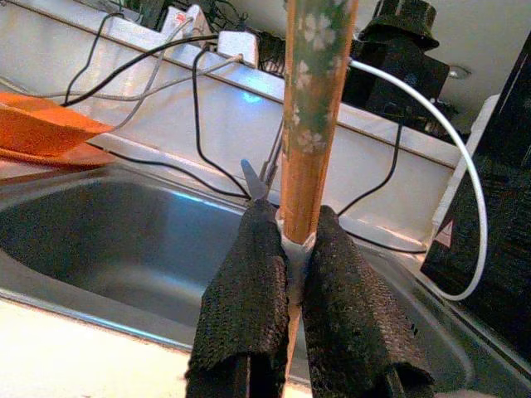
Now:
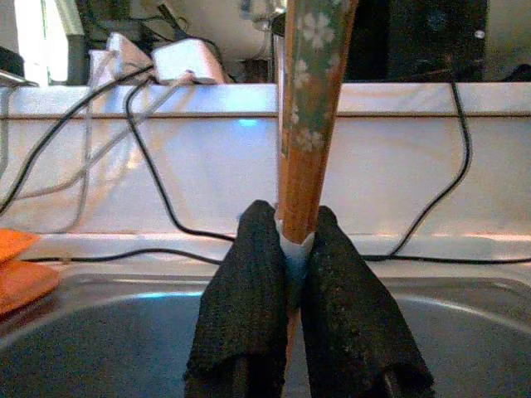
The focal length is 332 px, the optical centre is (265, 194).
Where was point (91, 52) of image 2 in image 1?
[170, 8]
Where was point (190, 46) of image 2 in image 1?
[247, 38]
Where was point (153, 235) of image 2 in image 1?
[171, 155]
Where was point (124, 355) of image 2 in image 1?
[141, 221]
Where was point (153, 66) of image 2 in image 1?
[213, 38]
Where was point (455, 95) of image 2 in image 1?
[398, 133]
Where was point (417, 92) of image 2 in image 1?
[380, 123]
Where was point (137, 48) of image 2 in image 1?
[204, 18]
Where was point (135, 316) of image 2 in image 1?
[155, 200]
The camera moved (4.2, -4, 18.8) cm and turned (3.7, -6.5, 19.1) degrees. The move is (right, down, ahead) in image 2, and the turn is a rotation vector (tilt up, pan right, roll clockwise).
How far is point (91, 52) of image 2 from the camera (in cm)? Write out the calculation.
In image 1: (170, 8)
Lens distortion: small
Without the rotation = (170, 8) rotated by (-3.7, 6.5, -19.1) degrees = (163, 73)
Parallax in x = 163 − 91 = 72 px
Pixels from centre = 163 − 265 = -102 px
Depth = (focal length × move right − pixels from centre × move ahead) ÷ parallax = (332 × 4.2 − (-102) × 18.8) ÷ 72 = (1394.4 − (-1917.6)) ÷ 72 = 3312 ÷ 72 = 46.0 cm
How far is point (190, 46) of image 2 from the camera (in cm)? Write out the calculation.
In image 1: (247, 38)
Lens distortion: small
Without the rotation = (247, 38) rotated by (-3.7, 6.5, -19.1) degrees = (239, 72)
Parallax in x = 239 − 190 = 49 px
Pixels from centre = 239 − 265 = -26 px
Depth = (focal length × move right − pixels from centre × move ahead) ÷ parallax = (332 × 4.2 − (-26) × 18.8) ÷ 49 = (1394.4 − (-488.8)) ÷ 49 = 1883.2 ÷ 49 = 38.4 cm
